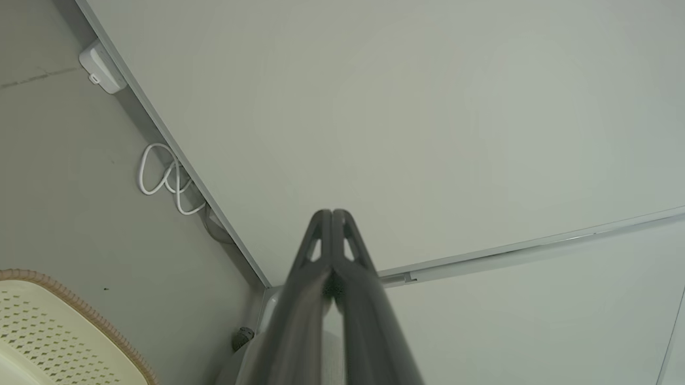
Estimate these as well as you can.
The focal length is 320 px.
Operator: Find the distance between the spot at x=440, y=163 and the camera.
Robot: about 72.4 cm
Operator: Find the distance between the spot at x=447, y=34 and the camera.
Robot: about 58.5 cm
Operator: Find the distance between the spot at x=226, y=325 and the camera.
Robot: about 83.4 cm
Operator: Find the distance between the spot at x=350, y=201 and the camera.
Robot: about 78.8 cm
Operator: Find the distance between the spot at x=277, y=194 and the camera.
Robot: about 78.8 cm
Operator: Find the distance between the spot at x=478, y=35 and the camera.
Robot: about 58.4 cm
